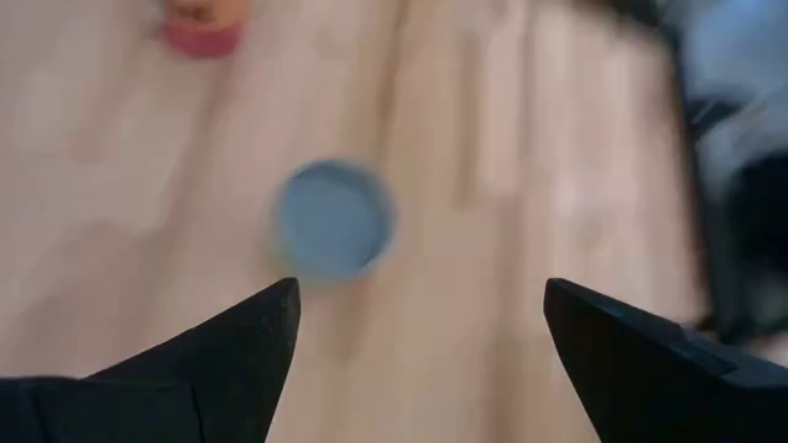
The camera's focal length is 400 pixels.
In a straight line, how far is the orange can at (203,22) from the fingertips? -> It measures 25.6 centimeters.
